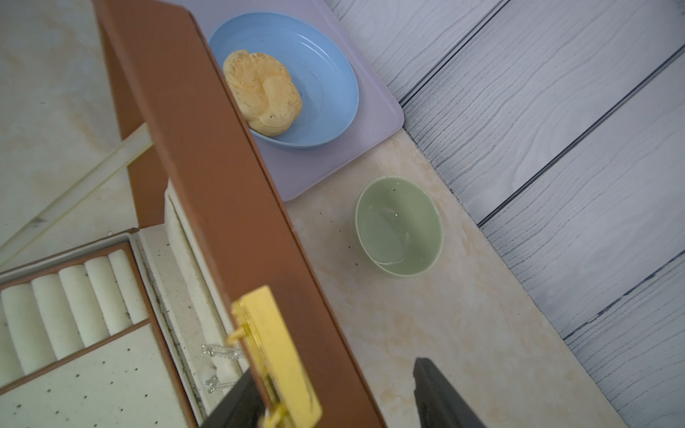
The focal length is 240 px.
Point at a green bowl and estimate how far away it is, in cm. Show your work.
Location: (398, 223)
Endpoints: (360, 241), (437, 210)
Span in the image = √((437 - 360)² + (241 - 210)²) = 83 px
Actual span ≈ 10.1 cm
Distance = focal length · actual span / span in the image = 240 · 10.1 / 83 = 29.2 cm
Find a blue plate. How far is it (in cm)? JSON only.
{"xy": [277, 34], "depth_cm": 33.3}
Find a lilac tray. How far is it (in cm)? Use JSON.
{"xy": [298, 168], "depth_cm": 30.7}
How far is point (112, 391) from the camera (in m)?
0.16
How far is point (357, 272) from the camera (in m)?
0.30
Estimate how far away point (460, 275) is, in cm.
36.0
